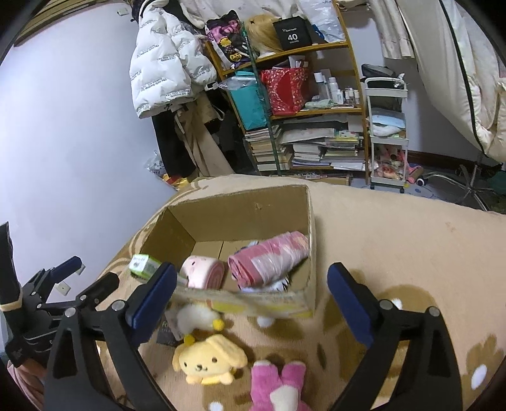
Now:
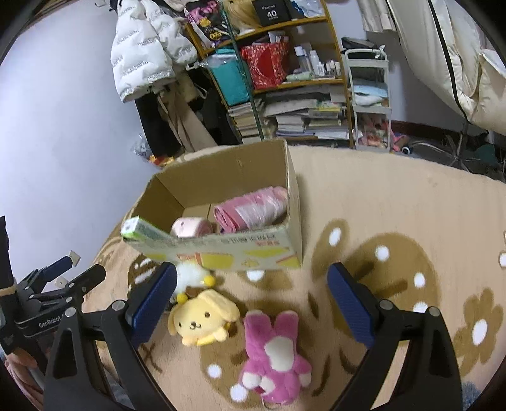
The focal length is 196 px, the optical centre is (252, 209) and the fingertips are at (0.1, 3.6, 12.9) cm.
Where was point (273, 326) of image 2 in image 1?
[280, 376]
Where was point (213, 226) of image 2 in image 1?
[225, 265]
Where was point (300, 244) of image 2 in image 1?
[314, 295]
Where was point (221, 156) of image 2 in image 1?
[238, 197]
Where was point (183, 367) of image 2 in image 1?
[185, 400]
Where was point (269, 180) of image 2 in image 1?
[286, 225]
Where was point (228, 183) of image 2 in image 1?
[244, 224]
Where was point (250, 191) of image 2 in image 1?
[267, 237]
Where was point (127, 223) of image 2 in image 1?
[135, 259]
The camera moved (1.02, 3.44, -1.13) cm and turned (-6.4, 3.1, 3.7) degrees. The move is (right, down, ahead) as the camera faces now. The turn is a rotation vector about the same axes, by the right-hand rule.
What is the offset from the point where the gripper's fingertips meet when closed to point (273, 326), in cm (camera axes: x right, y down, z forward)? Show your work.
Match in image 1: (280, 376)
Lens distortion: too large to triangulate
Estimated depth ≈ 20.9 cm
Right of the camera ≈ 2.6 cm
Down from the camera ≈ 14.4 cm
Offset = (right, down, depth) - fingertips = (2.6, 14.4, 20.9) - (0.1, 3.6, 12.9) = (2.5, 10.8, 8.0) cm
Would closing now pinch that exact spot? no
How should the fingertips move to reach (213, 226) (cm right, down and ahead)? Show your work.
Match in image 1: (225, 265)
Lens distortion: too large to triangulate
Estimated depth ≈ 34.3 cm
Right of the camera = (x - centre x) · depth / focal length = (213 - 252) · 34.3 / 196 = -6.8 cm
Down from the camera = (y - centre y) · depth / focal length = (226 - 209) · 34.3 / 196 = 3.0 cm
Offset = (right, down, depth) - fingertips = (-6.8, 3.0, 34.3) - (0.1, 3.6, 12.9) = (-6.9, -0.6, 21.4) cm
Would closing now pinch that exact spot? no
